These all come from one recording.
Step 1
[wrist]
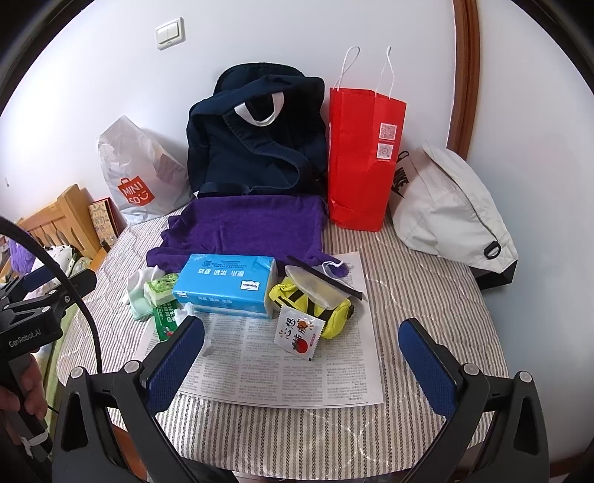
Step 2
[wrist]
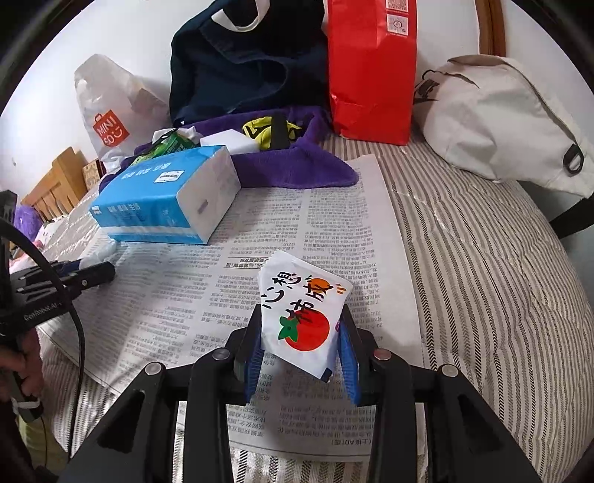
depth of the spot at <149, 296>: 14.8 cm
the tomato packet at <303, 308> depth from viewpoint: 10.7 cm
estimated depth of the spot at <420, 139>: 30.2 cm
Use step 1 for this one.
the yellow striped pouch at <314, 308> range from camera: 30.2 cm
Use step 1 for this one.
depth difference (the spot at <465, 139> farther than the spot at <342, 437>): 26.7 cm
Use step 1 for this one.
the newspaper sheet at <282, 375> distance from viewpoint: 27.3 cm
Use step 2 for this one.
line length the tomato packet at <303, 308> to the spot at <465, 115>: 28.8 cm
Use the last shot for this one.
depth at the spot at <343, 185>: 21.2 cm
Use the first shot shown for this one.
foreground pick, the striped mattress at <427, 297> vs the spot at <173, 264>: the striped mattress at <427, 297>
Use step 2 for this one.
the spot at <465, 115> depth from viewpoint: 18.6 cm
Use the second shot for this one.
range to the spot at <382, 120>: 26.1 cm
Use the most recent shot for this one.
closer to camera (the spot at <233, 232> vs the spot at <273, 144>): the spot at <233, 232>
